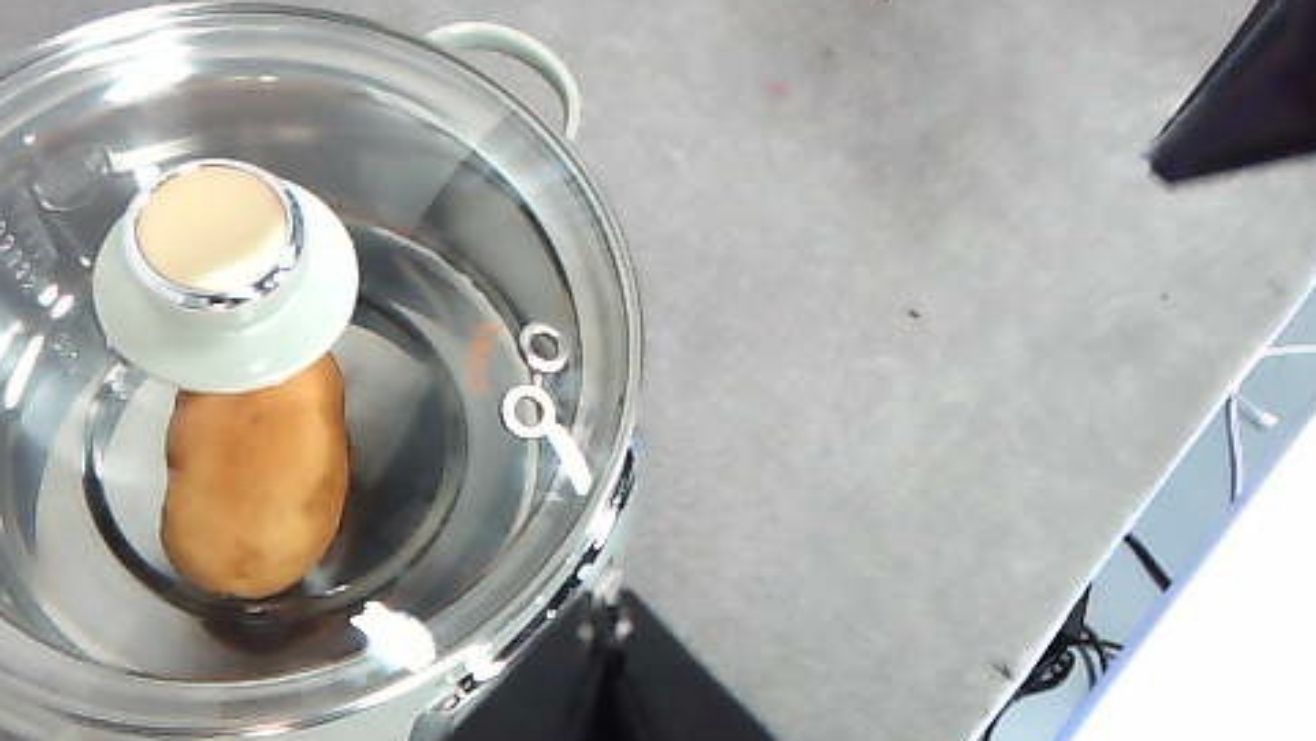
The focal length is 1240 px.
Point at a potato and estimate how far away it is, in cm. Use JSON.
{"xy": [253, 460], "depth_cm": 38.8}
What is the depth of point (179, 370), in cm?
33.7
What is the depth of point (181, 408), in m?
0.394
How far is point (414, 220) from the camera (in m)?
0.456
